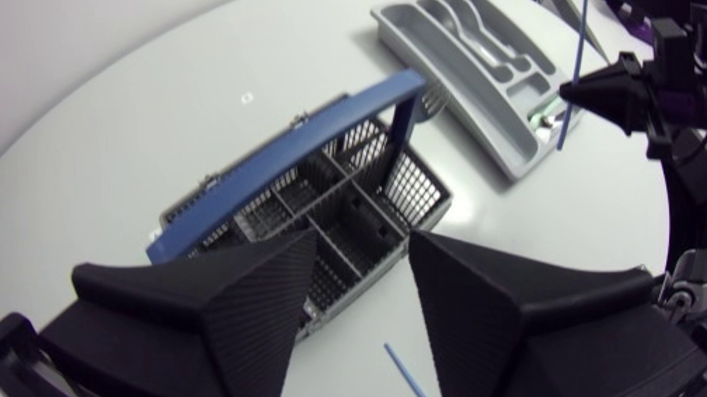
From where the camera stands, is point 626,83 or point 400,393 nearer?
point 626,83

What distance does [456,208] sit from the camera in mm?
400

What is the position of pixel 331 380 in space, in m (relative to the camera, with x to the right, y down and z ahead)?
(-0.025, 0.201, 0.308)

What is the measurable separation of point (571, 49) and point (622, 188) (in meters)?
0.385

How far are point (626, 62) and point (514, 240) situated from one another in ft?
0.876

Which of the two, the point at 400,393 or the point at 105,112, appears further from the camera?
the point at 105,112

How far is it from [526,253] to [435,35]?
1.238 feet

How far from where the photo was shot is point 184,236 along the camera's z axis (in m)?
0.157

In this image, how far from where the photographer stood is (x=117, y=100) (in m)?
0.409

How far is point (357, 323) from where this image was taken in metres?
0.335

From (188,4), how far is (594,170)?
83.1 cm

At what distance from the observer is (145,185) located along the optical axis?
1.201ft

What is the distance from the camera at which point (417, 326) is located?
1.113 ft

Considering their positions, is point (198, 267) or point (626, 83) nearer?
point (198, 267)

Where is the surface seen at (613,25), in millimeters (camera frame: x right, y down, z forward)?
(948, -584, 729)

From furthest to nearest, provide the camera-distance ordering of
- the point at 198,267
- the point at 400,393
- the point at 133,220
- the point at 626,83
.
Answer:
1. the point at 133,220
2. the point at 400,393
3. the point at 626,83
4. the point at 198,267

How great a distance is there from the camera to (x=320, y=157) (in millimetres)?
312

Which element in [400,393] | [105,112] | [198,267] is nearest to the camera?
[198,267]

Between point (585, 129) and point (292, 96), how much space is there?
21.39 inches

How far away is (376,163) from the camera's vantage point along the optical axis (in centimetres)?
29.7

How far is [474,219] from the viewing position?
1.299 ft

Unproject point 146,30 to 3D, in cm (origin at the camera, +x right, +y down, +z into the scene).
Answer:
(-40.6, -30.7, 45.4)

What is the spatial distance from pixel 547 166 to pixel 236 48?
55.5cm
